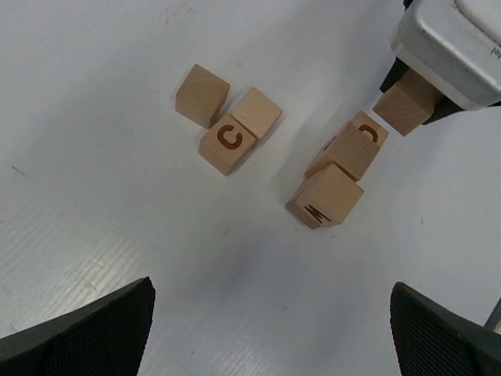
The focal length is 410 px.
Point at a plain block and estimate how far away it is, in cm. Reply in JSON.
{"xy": [256, 111], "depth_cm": 31.0}
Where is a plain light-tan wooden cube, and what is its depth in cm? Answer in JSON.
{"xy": [327, 195], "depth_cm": 27.1}
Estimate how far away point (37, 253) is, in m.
0.288
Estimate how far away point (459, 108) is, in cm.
24.3
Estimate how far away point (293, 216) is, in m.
0.342
